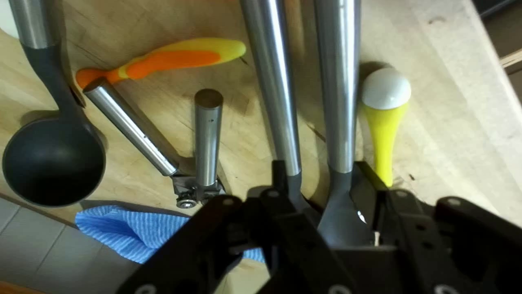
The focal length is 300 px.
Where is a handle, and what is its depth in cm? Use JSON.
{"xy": [100, 92], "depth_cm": 21.7}
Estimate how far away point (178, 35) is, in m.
0.191
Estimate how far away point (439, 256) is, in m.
0.083
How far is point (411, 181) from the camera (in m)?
0.263
